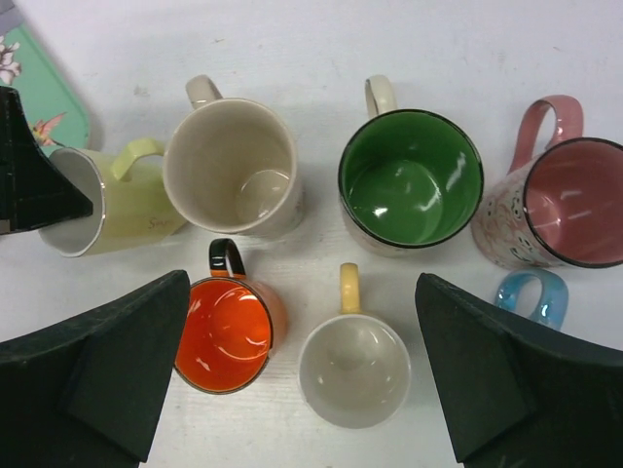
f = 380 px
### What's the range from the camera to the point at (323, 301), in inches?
14.7 inches

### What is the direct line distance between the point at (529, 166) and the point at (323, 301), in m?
0.210 meters

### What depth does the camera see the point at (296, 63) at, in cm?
40.4 centimeters

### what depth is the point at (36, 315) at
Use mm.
403 millimeters

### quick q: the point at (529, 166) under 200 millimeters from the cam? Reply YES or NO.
NO

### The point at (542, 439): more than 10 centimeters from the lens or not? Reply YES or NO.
NO

